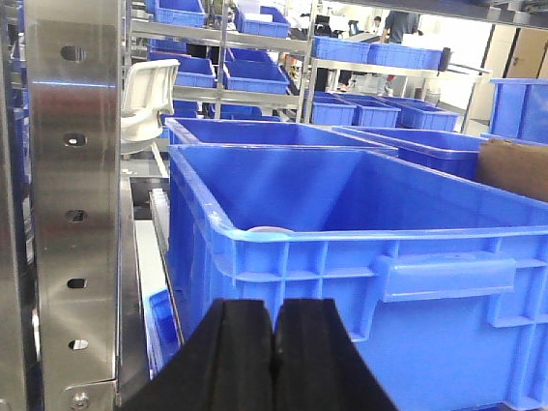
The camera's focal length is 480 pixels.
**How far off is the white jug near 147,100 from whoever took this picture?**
231.7 cm.

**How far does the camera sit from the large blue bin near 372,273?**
31.6 cm.

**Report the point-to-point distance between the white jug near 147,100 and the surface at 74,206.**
216.0 cm.

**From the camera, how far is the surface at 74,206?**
28.1 cm.

